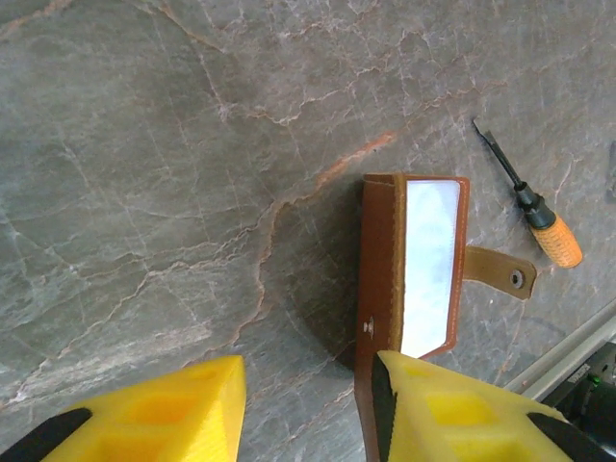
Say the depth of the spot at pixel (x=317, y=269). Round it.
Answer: 17 centimetres
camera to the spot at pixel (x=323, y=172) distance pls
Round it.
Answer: 16 centimetres
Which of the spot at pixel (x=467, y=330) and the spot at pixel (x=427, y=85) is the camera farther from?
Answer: the spot at pixel (x=467, y=330)
